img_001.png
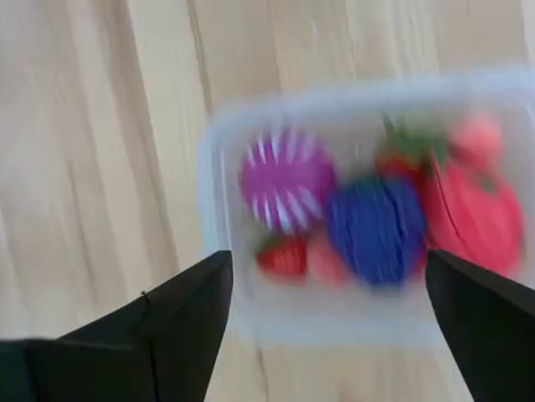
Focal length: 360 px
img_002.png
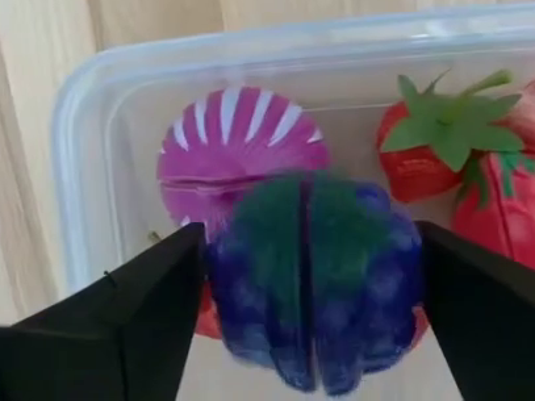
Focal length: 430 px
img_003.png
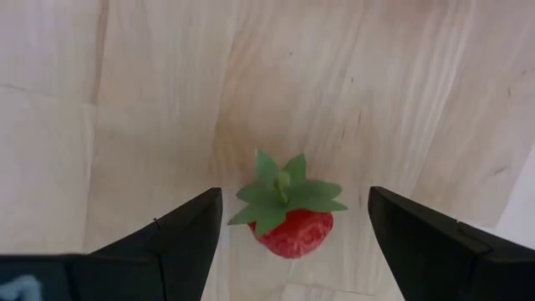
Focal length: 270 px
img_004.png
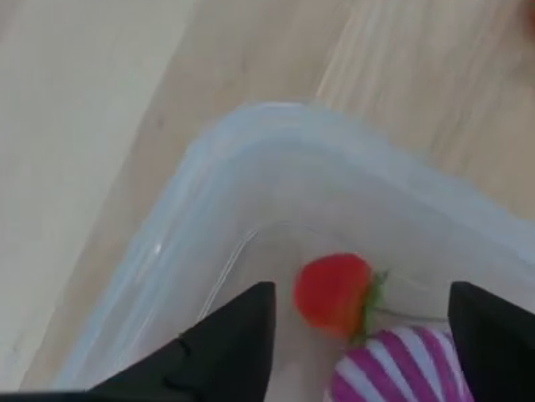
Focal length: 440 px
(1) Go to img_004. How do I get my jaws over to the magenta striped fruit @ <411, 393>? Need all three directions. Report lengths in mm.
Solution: right 13 millimetres, down 28 millimetres, forward 1 millimetre
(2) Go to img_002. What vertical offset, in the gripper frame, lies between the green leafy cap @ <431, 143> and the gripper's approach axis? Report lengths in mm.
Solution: up 20 millimetres
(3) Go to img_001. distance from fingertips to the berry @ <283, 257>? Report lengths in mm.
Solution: 97 millimetres
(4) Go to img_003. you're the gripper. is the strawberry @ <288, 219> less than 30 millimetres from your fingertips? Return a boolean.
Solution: true
